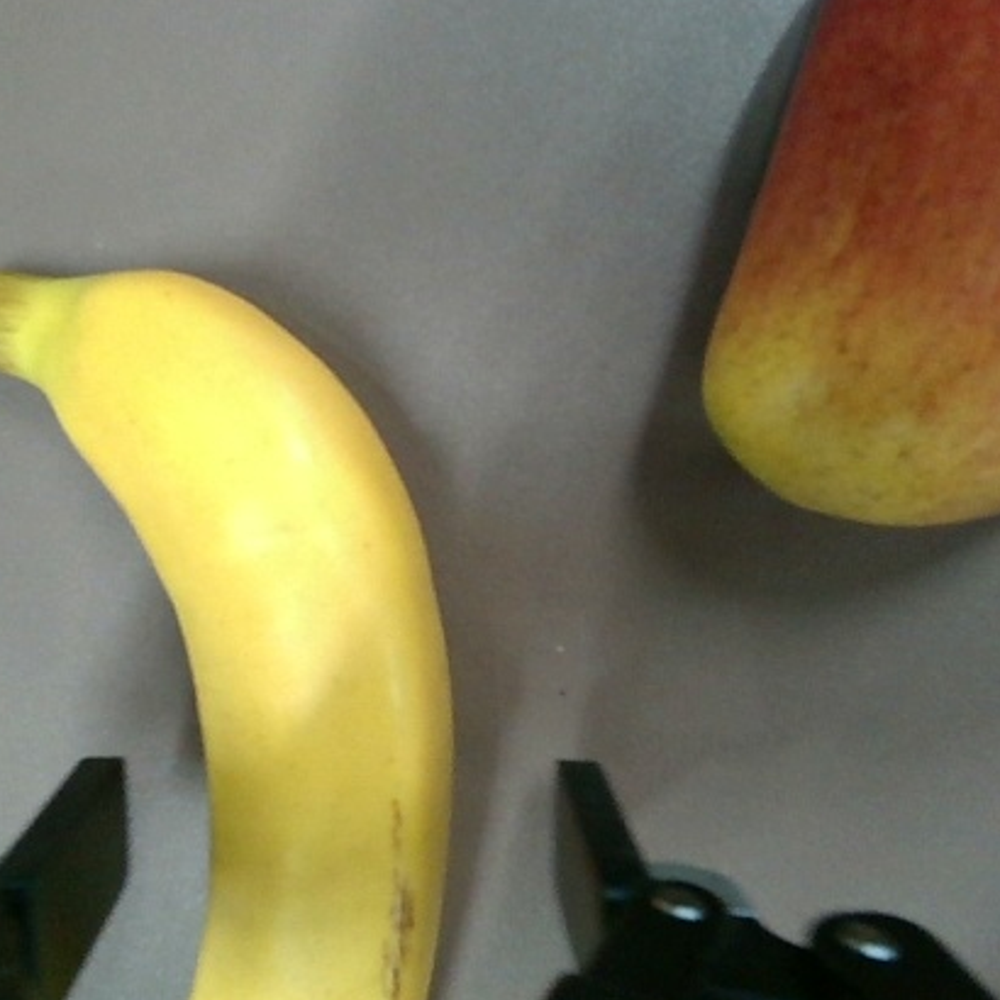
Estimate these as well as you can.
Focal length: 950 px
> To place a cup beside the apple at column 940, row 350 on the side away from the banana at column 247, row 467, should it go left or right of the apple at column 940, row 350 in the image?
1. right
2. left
1
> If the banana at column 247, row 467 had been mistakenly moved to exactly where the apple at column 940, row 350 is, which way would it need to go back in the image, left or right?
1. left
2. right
1
